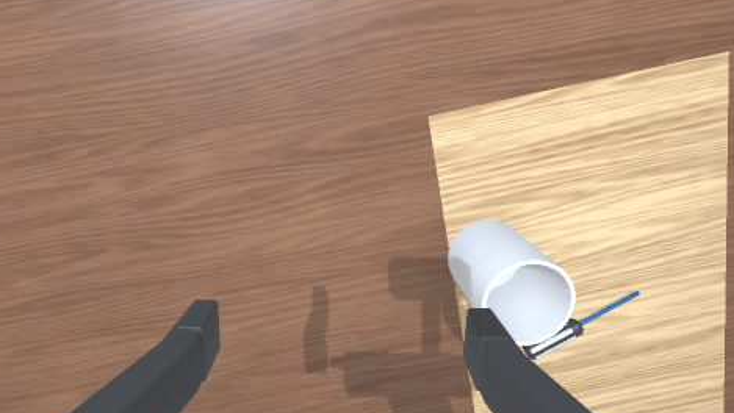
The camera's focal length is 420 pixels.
The sideways correction needed to align the end effector with the point at (x=675, y=43) is 10.7in to the right.
To center on the mug at (x=520, y=291), the arm must translate right.
To point straight at the screwdriver at (x=568, y=332), the robot's hand shifts in its camera picture down.
Moving straight along its axis, the tool tip reaches the level of the mug at (x=520, y=291) after 7.2in.
Measured left/right from the fingertips, the screwdriver at (x=568, y=332) sits 8.1in to the right.
Only counting the approach direction, the point at (x=675, y=43) is forward of the fingertip plane by 8.6in.
The axial distance from the jaws to the point at (x=545, y=226) is 8.3in.
For alignment with the point at (x=252, y=272), the direction of travel is left.
